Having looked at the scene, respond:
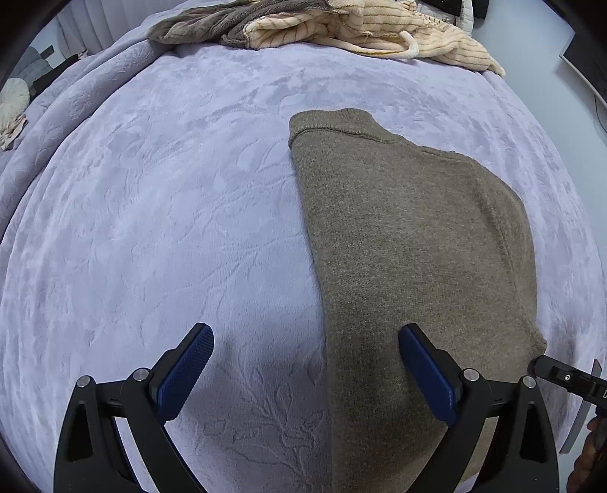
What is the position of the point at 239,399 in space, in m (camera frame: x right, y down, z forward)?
(-0.041, 0.090, 0.124)

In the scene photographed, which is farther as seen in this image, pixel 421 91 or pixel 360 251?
pixel 421 91

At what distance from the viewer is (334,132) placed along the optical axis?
151 millimetres

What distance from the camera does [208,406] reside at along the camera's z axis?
121 millimetres

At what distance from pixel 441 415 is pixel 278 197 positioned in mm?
166

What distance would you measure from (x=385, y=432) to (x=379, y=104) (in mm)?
284

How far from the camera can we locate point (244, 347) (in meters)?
0.14

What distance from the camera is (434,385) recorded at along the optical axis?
69 mm

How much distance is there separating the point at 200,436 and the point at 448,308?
0.18 m

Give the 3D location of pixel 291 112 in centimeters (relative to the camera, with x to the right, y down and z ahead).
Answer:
(-1.3, -14.2, 19.7)

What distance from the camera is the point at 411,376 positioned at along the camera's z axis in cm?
9.8

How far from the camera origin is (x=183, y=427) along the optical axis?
11.3cm

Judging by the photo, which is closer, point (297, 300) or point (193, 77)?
point (297, 300)

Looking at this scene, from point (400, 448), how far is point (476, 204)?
175 mm

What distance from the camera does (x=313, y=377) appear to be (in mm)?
135

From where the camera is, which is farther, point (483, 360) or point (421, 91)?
point (421, 91)

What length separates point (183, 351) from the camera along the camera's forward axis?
85 mm

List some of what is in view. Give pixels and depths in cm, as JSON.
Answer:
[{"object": "brown-grey knit sweater", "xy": [413, 242], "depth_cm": 12.5}, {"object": "lilac bedspread", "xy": [170, 209], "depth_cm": 16.5}]
